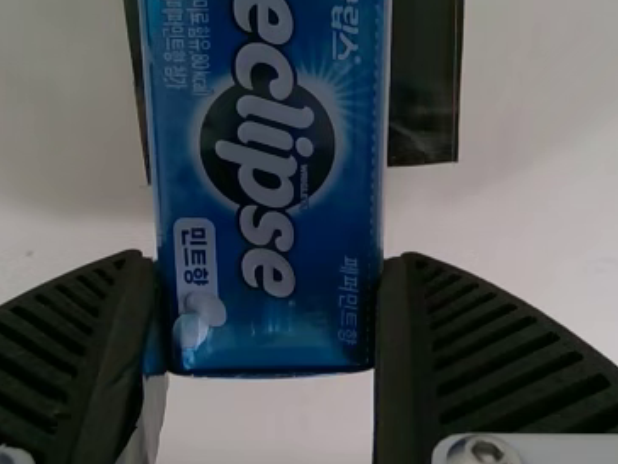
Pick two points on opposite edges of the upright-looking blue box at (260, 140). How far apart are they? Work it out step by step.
Physical size ≈ 3.8 cm
Endpoints: (150, 140), (384, 140)
Apparent size = 384 - 150 = 234 px
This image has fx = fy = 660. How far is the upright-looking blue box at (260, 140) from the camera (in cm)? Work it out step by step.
Distance from the camera = focal length * physical size / apparent size = 660 * 3.8 / 234 = 10.7 cm
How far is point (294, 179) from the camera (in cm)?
10.8
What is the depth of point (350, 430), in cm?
17.8
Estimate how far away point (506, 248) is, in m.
0.161
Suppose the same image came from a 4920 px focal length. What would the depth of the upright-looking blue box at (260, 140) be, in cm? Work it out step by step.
Distance from the camera = focal length * physical size / apparent size = 4920 * 3.8 / 234 = 79.9 cm
